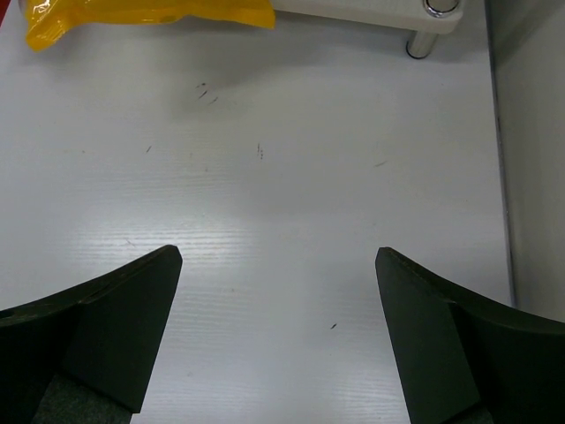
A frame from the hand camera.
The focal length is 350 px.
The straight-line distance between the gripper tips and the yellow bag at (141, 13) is 0.213 m.
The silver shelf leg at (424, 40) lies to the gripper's right.
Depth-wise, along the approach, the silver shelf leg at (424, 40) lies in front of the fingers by 0.250 m.
